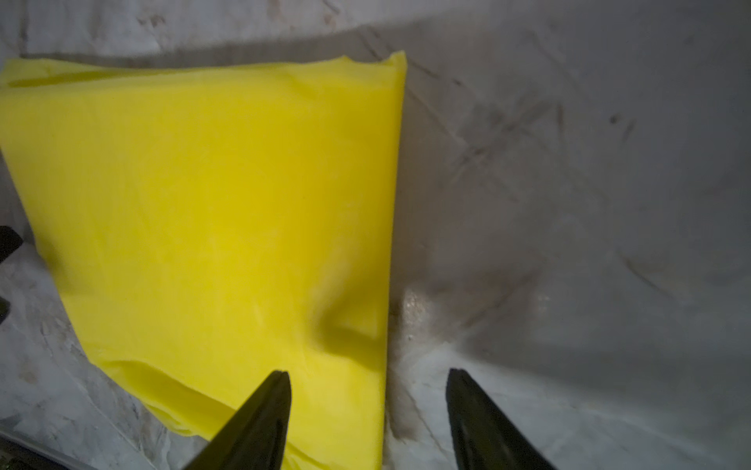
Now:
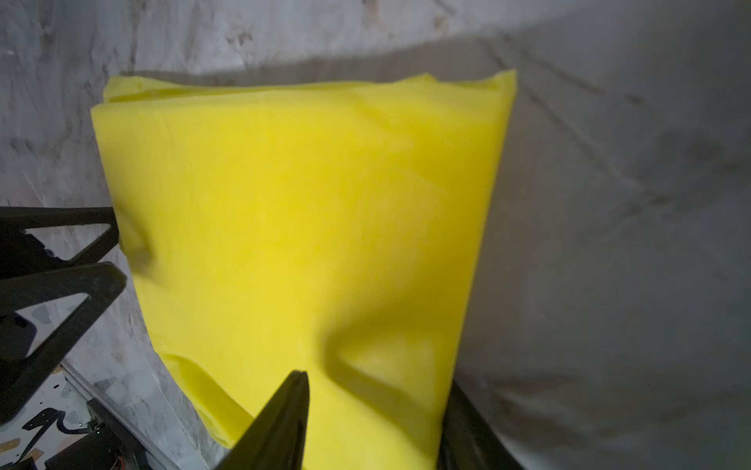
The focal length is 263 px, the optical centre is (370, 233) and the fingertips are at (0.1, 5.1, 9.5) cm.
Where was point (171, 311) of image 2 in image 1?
[110, 313]
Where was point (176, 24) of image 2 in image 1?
[77, 2]
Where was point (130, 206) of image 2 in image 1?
[48, 201]
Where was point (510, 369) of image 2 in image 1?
[403, 291]
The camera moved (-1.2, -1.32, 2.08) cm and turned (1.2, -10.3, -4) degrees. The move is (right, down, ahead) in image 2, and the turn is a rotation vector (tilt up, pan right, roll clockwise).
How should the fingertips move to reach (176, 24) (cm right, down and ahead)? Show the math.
In image 1: (77, 2)
Lens distortion: small
Corrected for the turn = (77, 2) rotated by (-1.2, 10.3, 4) degrees = (182, 30)
Parallax in x = 182 - 176 = 6 px, too small to triangulate
Depth by eye ~ 12.6 cm
Right of the camera ~ -9.3 cm
Down from the camera ~ -9.4 cm
From the fingertips = (right, down, depth) - fingertips = (-9.3, -9.4, 12.6) - (0.1, 5.1, 9.5) = (-9.4, -14.5, 3.1) cm
Between the fingers? no
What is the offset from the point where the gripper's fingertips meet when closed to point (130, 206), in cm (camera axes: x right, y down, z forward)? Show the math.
In image 1: (48, 201)
Lens distortion: small, but non-square pixels can throw off triangulation
Depth by eye ~ 17.6 cm
Right of the camera = (x - centre x) * depth / focal length = (130 - 370) * 17.6 / 263 = -16.1 cm
Down from the camera = (y - centre y) * depth / focal length = (206 - 233) * 17.6 / 263 = -1.8 cm
From the fingertips = (right, down, depth) - fingertips = (-16.1, -1.8, 17.6) - (0.1, 5.1, 9.5) = (-16.2, -6.9, 8.1) cm
Between the fingers? no
